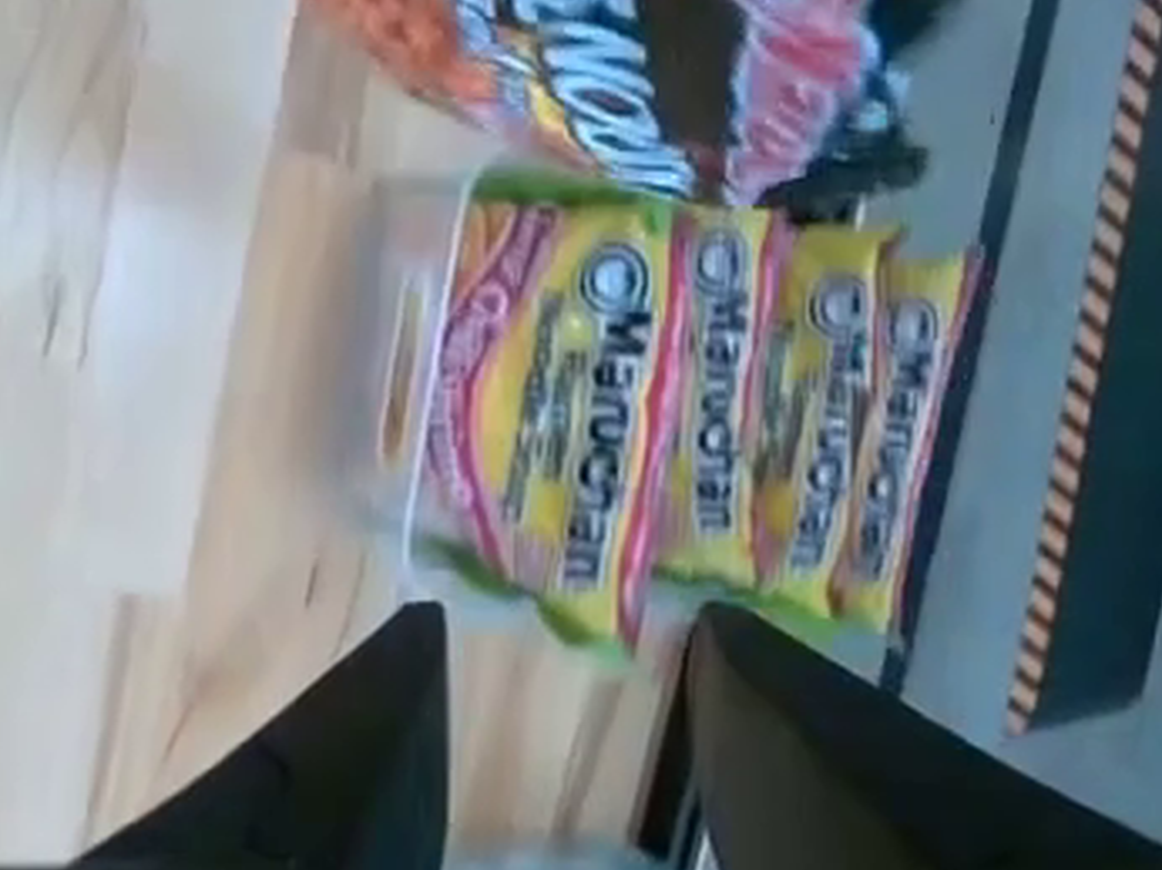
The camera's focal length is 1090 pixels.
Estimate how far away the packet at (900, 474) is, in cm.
36.9
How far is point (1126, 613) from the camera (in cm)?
217.1
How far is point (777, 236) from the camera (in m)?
0.33
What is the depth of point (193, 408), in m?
0.35
